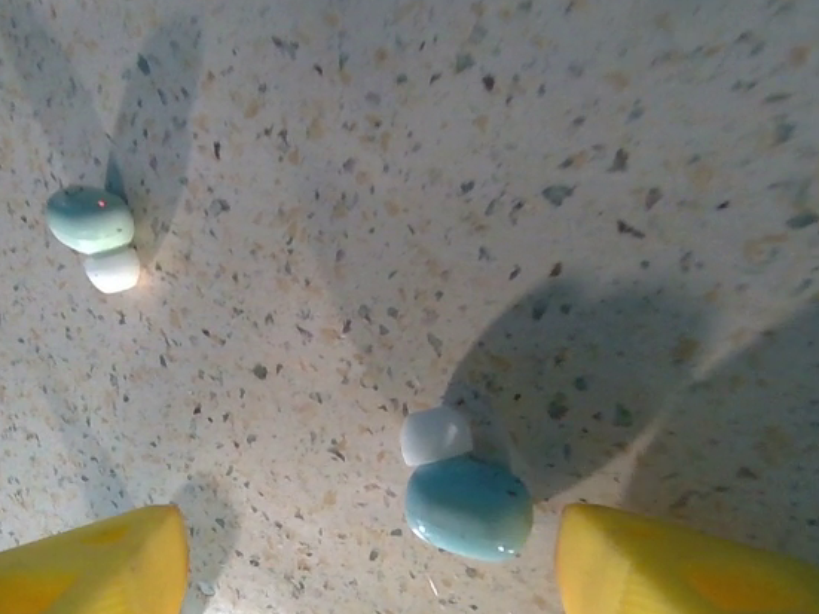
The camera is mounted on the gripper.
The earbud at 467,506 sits 17mm from the gripper's fingertips.
